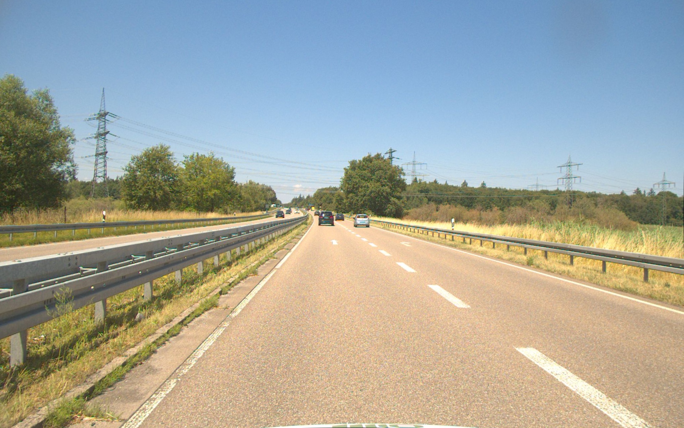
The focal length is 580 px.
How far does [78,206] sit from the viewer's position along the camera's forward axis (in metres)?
59.2

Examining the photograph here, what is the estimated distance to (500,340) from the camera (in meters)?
7.22

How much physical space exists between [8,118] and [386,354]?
145ft

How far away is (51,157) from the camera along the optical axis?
4442cm

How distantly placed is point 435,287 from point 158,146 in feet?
242

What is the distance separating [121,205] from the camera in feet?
256

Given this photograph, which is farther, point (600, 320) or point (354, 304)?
point (354, 304)

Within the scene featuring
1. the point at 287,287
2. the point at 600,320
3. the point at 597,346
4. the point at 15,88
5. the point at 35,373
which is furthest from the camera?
the point at 15,88

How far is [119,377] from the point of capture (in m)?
5.13

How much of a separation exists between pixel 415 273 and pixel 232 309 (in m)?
7.05

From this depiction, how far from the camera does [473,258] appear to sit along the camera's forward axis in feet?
69.8

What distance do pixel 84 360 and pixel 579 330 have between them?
6203 millimetres

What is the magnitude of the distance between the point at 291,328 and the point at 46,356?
3003 mm

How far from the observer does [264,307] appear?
931cm

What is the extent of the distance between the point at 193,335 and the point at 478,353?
11.5 feet

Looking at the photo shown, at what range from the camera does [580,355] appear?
6494 mm

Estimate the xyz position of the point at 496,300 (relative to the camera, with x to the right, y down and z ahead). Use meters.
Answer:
(2.72, 1.57, 10.53)

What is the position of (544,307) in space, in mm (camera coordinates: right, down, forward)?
(3379, 1589, 9893)

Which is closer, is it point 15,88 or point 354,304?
point 354,304

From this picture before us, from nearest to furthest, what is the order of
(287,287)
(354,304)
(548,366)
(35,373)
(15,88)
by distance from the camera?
(35,373) < (548,366) < (354,304) < (287,287) < (15,88)

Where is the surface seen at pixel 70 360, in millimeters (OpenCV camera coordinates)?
(-2736, 1410, 5677)

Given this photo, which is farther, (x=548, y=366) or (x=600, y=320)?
(x=600, y=320)

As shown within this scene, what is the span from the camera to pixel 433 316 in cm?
878
